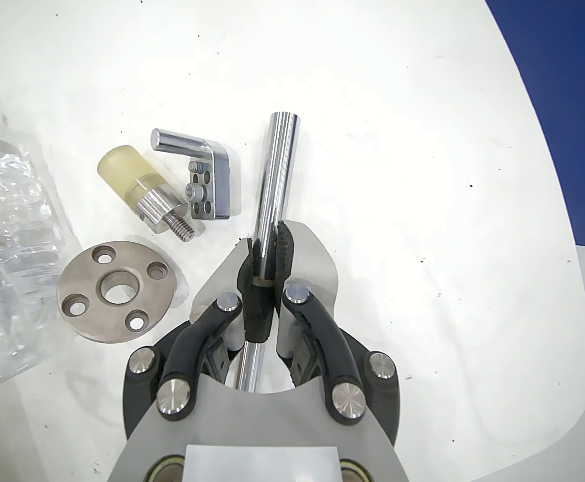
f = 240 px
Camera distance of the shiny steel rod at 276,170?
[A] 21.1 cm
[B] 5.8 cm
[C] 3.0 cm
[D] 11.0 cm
D
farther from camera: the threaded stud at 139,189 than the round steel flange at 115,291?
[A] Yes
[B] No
B
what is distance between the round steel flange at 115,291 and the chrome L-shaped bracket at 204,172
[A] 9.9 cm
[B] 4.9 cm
A
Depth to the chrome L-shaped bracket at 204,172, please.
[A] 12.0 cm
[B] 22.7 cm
A
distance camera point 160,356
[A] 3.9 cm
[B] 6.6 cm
B
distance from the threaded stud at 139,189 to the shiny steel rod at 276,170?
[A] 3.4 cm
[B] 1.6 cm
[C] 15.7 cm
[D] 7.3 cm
D
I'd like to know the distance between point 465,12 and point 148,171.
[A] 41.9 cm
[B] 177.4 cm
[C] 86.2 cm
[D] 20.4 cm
D
